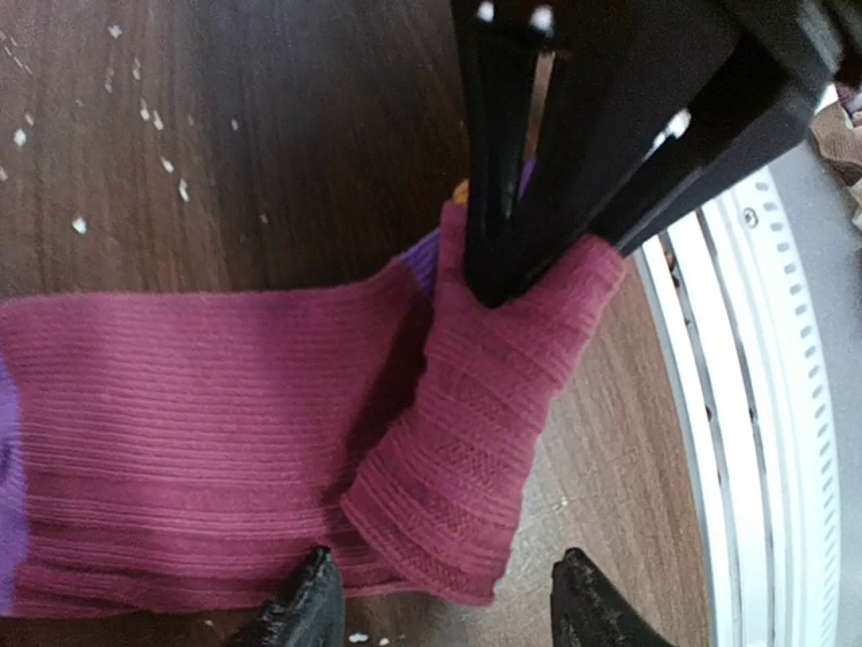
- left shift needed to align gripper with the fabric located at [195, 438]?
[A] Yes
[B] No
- A
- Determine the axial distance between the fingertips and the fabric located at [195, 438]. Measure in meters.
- 0.009 m
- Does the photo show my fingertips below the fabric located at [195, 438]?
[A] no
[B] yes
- B
